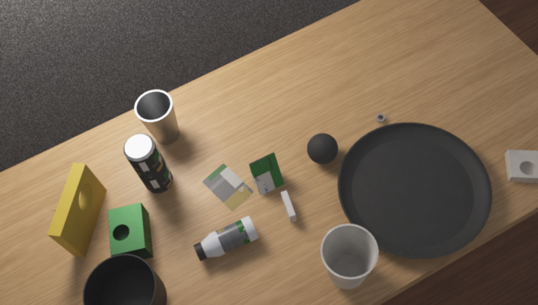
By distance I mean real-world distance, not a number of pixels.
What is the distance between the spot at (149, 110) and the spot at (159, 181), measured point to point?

6 inches

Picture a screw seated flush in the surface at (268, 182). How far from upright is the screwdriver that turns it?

67 deg

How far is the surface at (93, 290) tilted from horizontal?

89 deg

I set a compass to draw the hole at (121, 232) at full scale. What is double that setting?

1 inch

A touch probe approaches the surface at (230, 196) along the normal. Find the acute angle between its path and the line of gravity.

0 deg

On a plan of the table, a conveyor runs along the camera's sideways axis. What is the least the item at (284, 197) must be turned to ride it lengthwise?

72 deg

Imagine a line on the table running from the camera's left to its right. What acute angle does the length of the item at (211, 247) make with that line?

25 deg

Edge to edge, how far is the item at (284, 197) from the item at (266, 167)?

1 inch

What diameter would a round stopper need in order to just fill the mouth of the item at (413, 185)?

10 inches

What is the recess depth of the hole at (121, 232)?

1 inch

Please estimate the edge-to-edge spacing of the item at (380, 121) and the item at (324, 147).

4 inches

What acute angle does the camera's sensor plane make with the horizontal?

30 deg

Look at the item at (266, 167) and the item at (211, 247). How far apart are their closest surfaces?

2 inches

